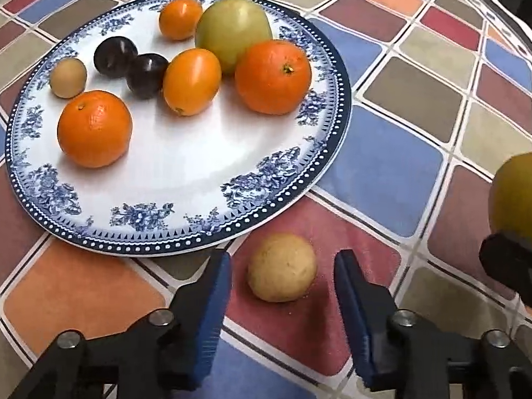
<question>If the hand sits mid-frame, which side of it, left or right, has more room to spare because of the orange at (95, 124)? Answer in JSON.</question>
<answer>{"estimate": "right"}</answer>
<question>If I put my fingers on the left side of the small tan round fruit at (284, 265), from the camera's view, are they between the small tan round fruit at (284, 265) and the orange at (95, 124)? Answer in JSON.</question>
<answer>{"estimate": "yes"}</answer>
